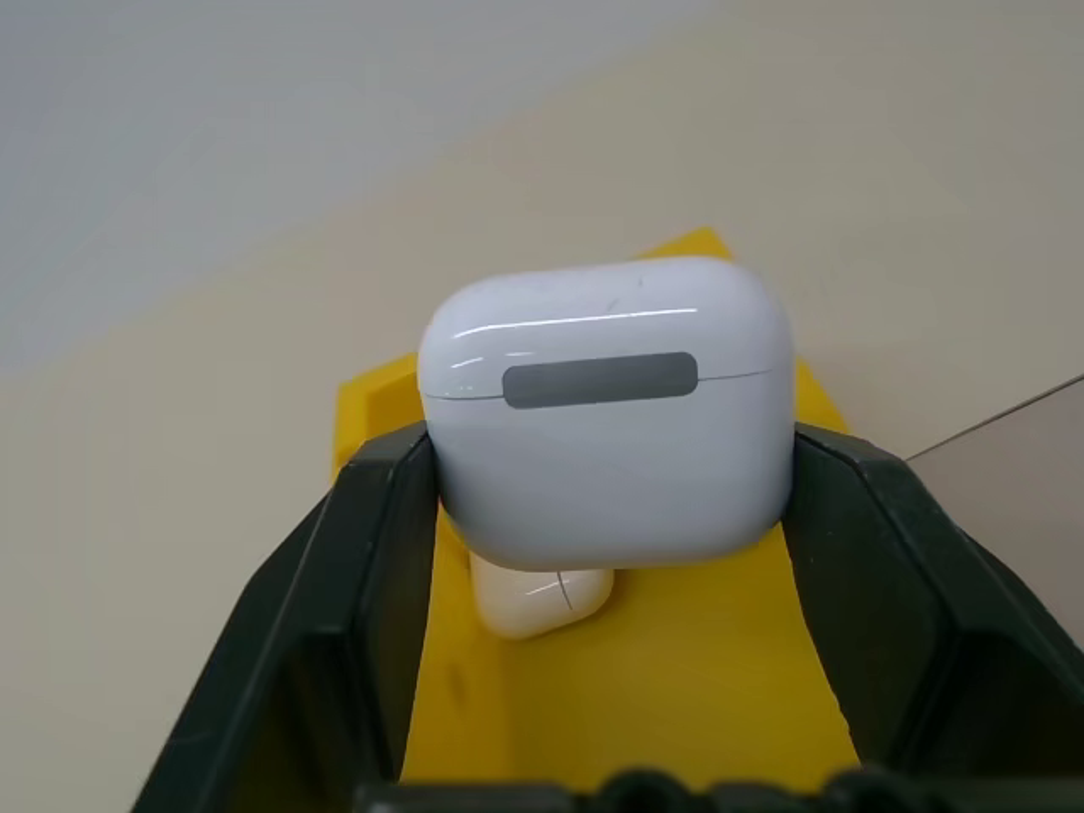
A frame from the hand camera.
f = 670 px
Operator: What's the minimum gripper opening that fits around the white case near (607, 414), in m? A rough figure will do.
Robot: 0.05 meters
